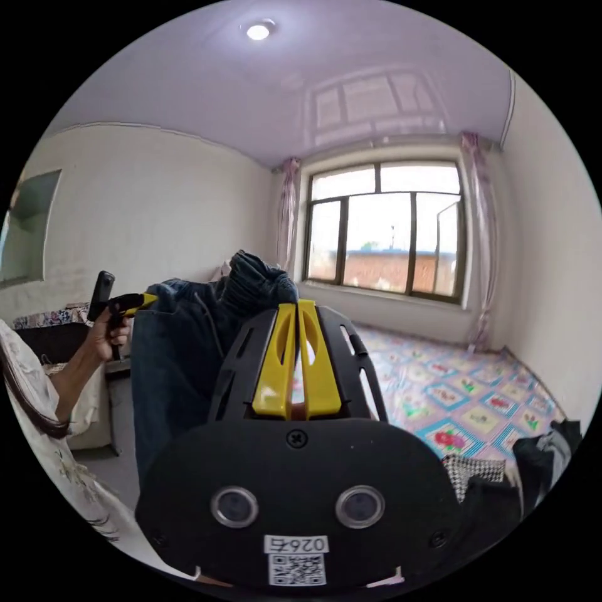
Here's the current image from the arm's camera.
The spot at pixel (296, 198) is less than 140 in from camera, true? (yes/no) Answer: Yes.
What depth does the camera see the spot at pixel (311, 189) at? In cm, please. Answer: 260.4 cm.
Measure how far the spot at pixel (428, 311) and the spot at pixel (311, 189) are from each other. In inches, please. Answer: 99.9 in.
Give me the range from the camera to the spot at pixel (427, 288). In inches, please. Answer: 69.6 in.
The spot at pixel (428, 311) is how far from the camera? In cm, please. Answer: 160.1 cm.
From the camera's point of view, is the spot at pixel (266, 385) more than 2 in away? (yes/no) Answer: Yes.
